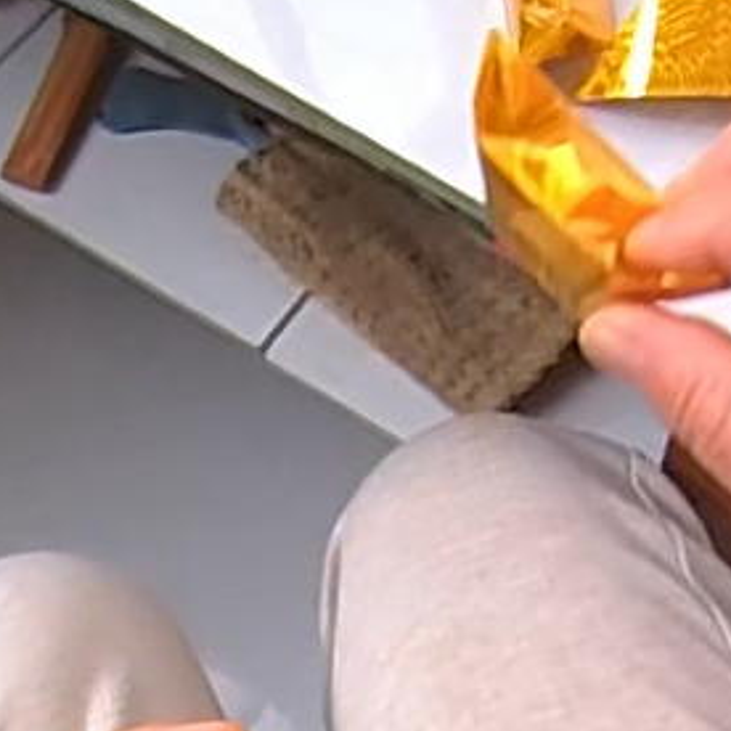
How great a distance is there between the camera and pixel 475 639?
0.484 meters

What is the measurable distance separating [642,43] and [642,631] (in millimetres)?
185

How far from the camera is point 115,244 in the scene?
0.691 m

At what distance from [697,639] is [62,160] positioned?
1.261ft

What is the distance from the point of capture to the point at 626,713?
460 mm

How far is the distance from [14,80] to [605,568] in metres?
0.401

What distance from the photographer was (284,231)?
663 mm

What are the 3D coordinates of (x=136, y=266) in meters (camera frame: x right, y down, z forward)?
(-0.102, -0.045, 0.687)

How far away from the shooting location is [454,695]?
1.578 feet

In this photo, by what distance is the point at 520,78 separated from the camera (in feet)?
1.048

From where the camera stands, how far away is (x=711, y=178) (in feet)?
0.919

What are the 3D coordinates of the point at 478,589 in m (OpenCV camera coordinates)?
(0.037, 0.074, 0.491)

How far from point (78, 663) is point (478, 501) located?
13.8cm

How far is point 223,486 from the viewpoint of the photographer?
107.0cm

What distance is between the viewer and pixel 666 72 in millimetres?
422

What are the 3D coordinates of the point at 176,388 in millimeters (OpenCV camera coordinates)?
(-131, 16, 1067)

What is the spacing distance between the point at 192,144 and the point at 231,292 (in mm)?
86

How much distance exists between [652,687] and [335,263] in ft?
0.853
